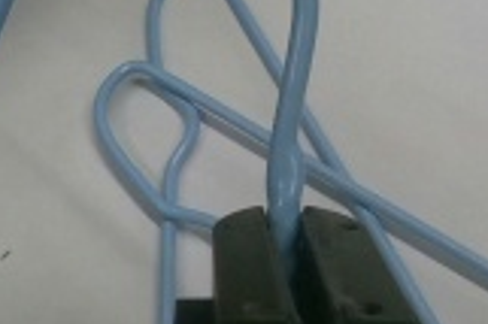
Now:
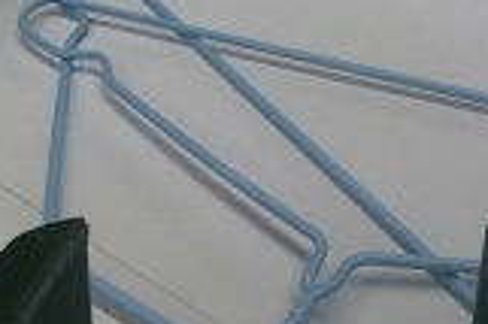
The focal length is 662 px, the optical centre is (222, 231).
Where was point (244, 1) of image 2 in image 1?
[425, 115]
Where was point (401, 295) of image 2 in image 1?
out of view
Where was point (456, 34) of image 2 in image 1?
out of view
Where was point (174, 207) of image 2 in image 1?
out of view
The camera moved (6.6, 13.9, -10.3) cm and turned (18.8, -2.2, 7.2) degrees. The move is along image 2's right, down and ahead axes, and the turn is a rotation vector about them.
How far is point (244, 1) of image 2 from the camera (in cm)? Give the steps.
In image 1: (425, 115)
Lens distortion: small
With the camera's turn undone = (425, 115) rotated by (-18.8, 2.2, -7.2) degrees = (449, 307)
Parallax in y = 307 - 1 = 306 px
Pixels from centre = 307 - 231 = 76 px
Depth = (focal length * move down - pixels from centre * move ahead) / parallax = (662 * 13.9 - 76 * (-10.3)) / 306 = (9201.8 - (-782.8)) / 306 = 9984.6 / 306 = 32.6 cm
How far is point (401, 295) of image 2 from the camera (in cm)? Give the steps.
In image 1: out of view, so can't triangulate
Depth ~ 20.0 cm
